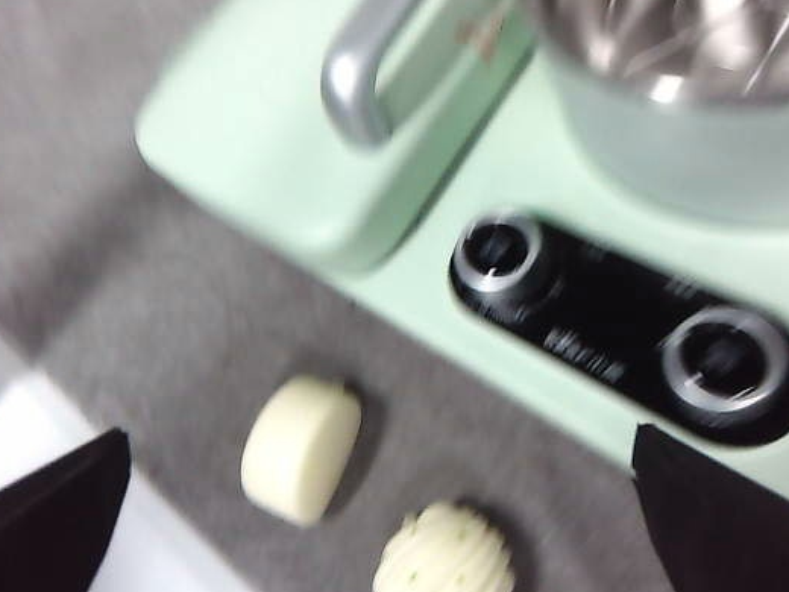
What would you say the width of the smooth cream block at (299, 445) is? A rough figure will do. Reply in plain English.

The estimated width of the smooth cream block at (299, 445) is 5 cm.

